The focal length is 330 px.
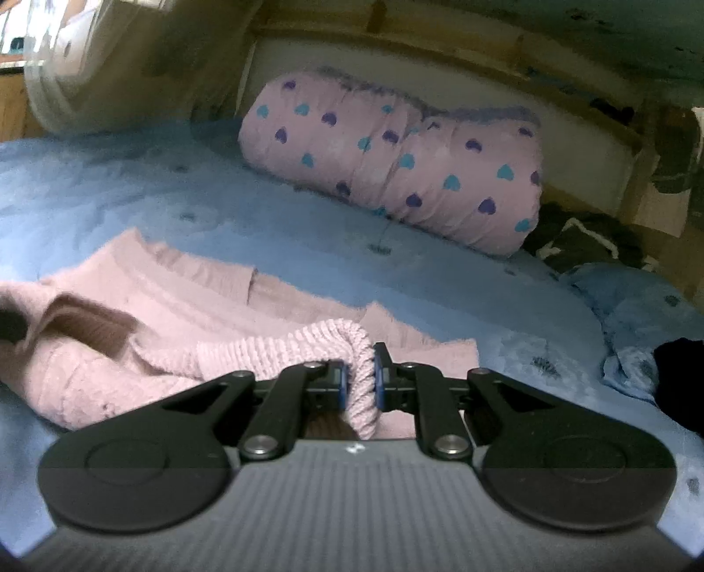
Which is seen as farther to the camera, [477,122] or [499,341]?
[477,122]

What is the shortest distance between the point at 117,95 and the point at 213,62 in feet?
1.77

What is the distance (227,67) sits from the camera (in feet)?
4.19

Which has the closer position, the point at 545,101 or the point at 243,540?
the point at 243,540

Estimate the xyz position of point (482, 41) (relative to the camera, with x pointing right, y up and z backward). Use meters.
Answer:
(0.518, 0.966, -1.036)

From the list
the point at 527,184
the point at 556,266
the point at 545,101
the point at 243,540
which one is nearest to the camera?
the point at 243,540

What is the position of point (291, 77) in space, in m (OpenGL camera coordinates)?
(-0.204, 0.600, -0.860)

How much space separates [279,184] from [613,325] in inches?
36.72

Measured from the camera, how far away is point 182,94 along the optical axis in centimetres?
113.1

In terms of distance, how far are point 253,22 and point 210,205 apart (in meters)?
1.27

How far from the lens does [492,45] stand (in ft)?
3.38

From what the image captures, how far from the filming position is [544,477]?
4.1 centimetres

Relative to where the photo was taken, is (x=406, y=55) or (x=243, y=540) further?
(x=406, y=55)

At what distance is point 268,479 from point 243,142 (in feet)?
3.33

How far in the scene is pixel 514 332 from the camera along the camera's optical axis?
0.45 meters

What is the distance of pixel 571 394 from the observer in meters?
0.33

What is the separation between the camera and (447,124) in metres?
0.81

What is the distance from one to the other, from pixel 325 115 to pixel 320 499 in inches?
35.52

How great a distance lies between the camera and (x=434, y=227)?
2.719ft

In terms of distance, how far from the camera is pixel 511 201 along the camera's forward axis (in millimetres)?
726

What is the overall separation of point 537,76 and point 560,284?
2.680 ft

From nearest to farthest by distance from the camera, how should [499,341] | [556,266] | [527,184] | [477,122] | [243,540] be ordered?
[243,540]
[499,341]
[527,184]
[477,122]
[556,266]

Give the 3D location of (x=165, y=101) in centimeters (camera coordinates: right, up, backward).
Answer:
(-81.2, 72.4, -106.0)
